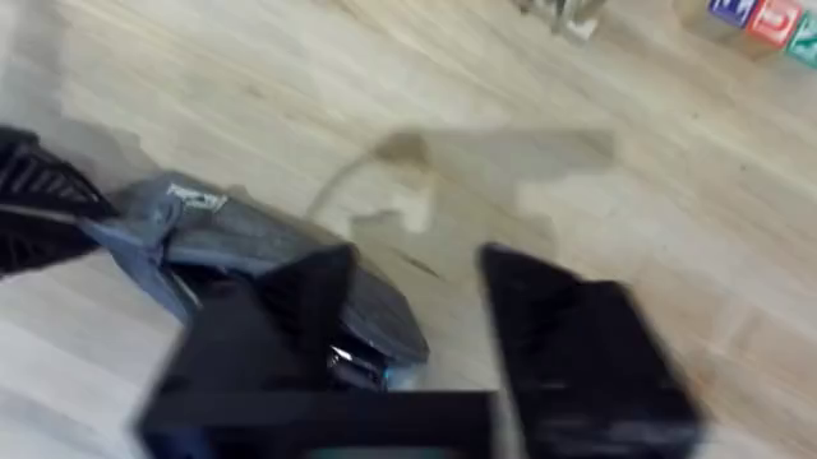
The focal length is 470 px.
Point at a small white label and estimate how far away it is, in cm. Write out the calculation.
Position in the image: (197, 199)
Opposite edges: (168, 192), (222, 205)
Size in the image = sqrt((222 - 168)**2 + (205 - 192)**2) = 56 px
True size ~ 3.4 cm
Depth = focal length * true size / size in the image = 470 * 3.4 / 56 = 28.5 cm
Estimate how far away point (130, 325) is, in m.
0.35
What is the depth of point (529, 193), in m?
0.34
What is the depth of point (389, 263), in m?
0.34
